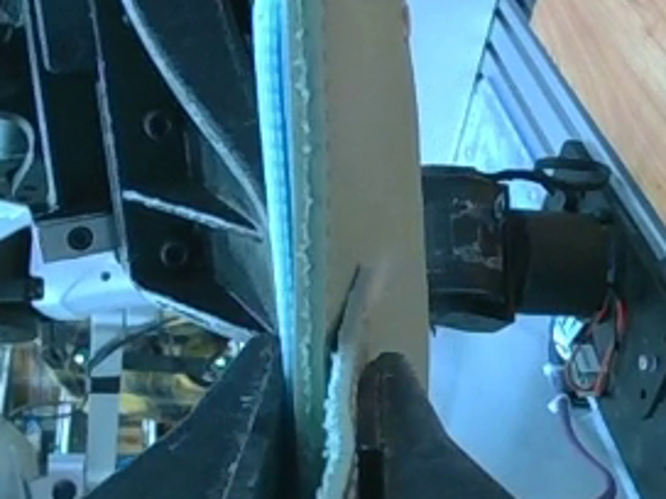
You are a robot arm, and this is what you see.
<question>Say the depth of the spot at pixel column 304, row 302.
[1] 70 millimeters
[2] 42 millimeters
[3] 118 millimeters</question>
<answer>[3]</answer>
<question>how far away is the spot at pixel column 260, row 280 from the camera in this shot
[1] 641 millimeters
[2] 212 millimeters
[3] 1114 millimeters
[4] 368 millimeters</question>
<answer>[2]</answer>
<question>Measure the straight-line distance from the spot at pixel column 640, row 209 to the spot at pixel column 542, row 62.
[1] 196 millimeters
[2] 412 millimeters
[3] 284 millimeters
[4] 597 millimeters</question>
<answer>[1]</answer>
